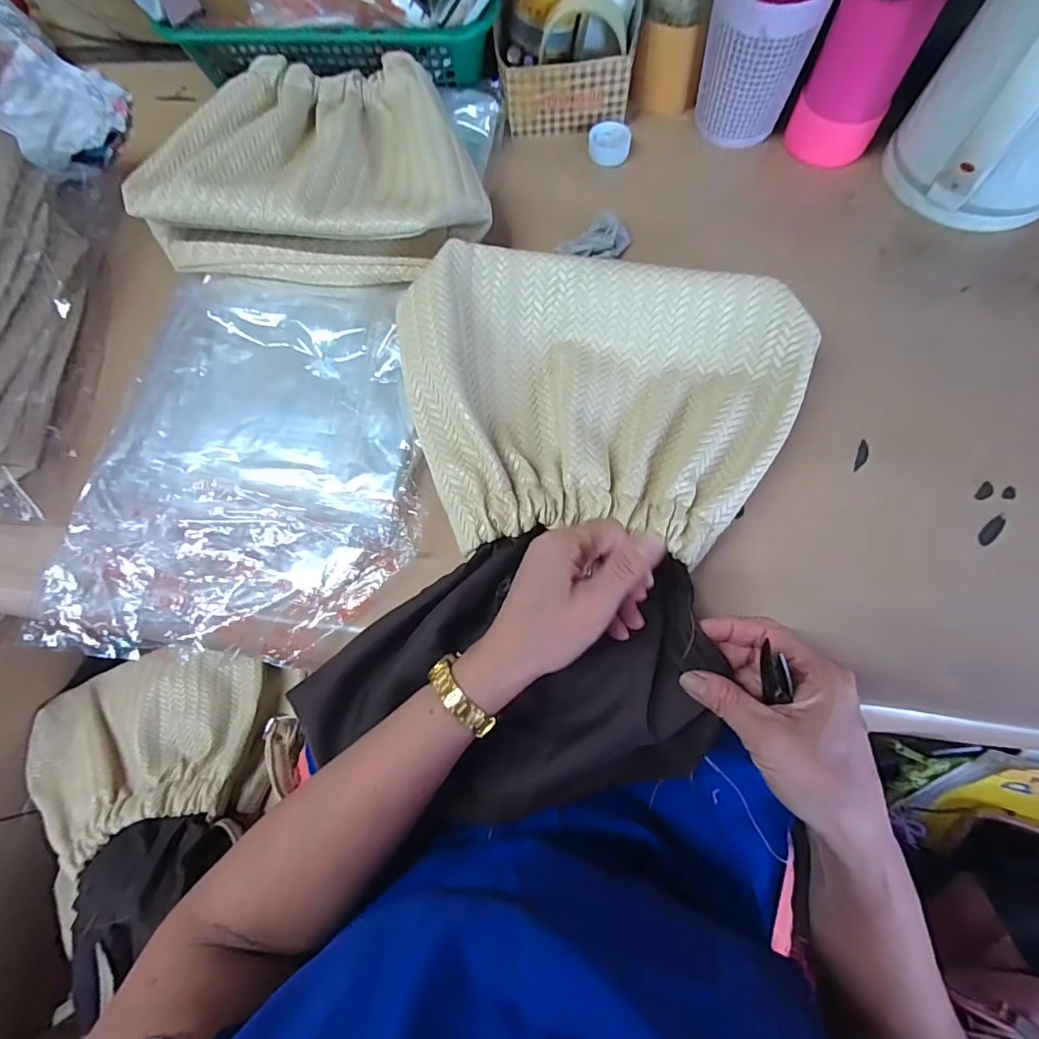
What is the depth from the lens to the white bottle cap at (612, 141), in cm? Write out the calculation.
Edges: (609, 120), (609, 168)
Physical span across the line of sight ≈ 4.9 cm
Span in the image = 168 − 120 = 48 px
Focal length ≈ 500 px
Distance from the camera = focal length × physical span / span in the image = 500 × 4.9 / 48 = 51.0 cm
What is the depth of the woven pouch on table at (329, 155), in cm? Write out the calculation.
Edges: (121, 194), (481, 181)
Physical span across the line of sight ≈ 33.2 cm
Span in the image = √((481 − 121)² + (194 − 181)²) = 360 px
Distance from the camera = focal length × physical span / span in the image = 500 × 33.2 / 360 = 46.1 cm
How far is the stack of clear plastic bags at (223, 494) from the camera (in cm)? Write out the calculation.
Edges: (64, 530), (417, 530)
Physical span across the line of sight ≈ 28.9 cm
Span in the image = 417 − 64 = 353 px
Distance from the camera = focal length × physical span / span in the image = 500 × 28.9 / 353 = 40.9 cm
